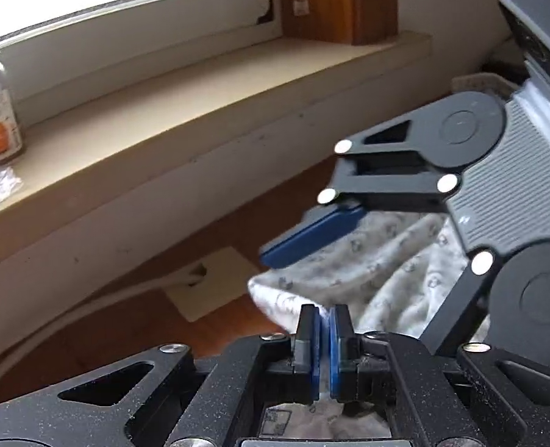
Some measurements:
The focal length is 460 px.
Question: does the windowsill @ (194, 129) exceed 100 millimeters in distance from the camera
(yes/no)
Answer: Yes.

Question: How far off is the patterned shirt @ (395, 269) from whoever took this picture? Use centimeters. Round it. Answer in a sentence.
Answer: The estimated depth of the patterned shirt @ (395, 269) from the camera is 32 centimeters.

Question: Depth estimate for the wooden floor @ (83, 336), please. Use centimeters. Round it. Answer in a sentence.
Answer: Along the camera's viewing axis, the wooden floor @ (83, 336) is 31 centimeters out.

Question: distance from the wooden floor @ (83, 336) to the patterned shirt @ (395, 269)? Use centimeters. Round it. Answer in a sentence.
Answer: The distance from the wooden floor @ (83, 336) to the patterned shirt @ (395, 269) is 23 centimeters.

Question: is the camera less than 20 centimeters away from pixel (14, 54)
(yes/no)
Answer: No.

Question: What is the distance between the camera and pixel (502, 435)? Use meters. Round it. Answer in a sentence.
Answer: The camera sees pixel (502, 435) at a depth of 0.07 meters.

